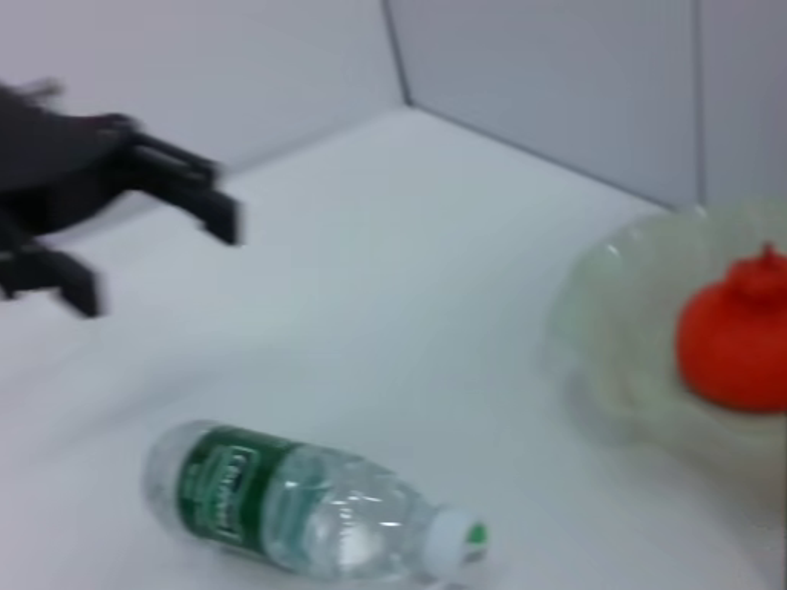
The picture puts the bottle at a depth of 42 cm.
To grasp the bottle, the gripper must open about 6 cm.
